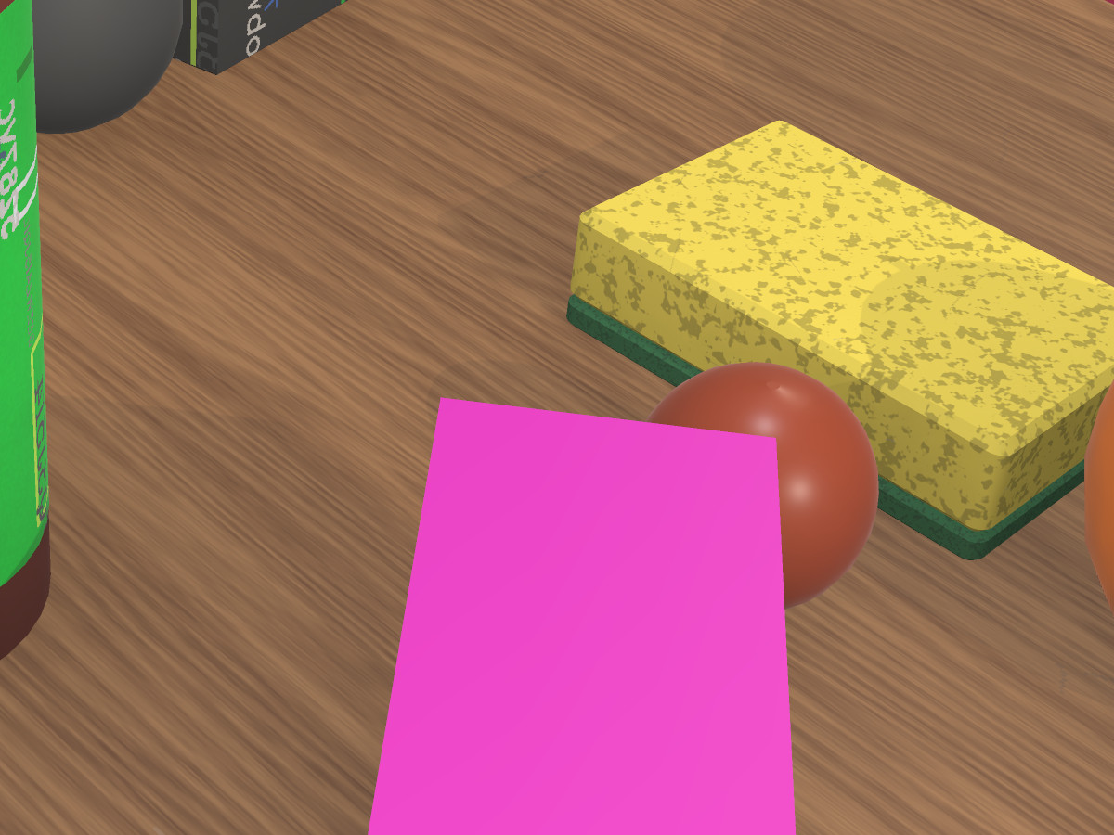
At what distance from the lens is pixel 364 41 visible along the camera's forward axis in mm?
536

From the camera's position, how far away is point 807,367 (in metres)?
0.403

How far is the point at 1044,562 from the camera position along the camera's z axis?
1.306 feet

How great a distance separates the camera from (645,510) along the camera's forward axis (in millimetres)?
290

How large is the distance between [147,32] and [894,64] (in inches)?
7.86

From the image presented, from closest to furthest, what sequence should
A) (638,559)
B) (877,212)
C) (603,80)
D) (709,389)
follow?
(638,559)
(709,389)
(877,212)
(603,80)

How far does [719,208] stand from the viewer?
0.436 meters

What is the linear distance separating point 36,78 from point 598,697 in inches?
9.68

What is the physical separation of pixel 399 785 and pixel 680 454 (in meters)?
0.076

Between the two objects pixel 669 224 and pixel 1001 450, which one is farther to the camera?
pixel 669 224

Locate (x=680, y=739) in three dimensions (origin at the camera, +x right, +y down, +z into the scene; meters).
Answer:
(0.015, 0.038, 0.256)

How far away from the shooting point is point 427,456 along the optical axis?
403 mm

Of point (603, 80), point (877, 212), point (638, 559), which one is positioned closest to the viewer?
point (638, 559)

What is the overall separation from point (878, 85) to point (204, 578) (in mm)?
253

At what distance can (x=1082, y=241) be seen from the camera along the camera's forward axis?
19.50 inches

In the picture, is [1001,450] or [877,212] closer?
[1001,450]

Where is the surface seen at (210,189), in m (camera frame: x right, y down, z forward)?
(-0.075, -0.049, 0.472)

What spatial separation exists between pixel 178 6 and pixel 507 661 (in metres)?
0.250

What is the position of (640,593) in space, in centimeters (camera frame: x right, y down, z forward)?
(1.1, 2.2, 27.7)

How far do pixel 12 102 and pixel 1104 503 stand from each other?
18.0cm

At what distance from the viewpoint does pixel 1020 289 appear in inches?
16.65

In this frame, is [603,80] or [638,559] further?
[603,80]

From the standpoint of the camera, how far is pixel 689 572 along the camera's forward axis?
0.281 metres
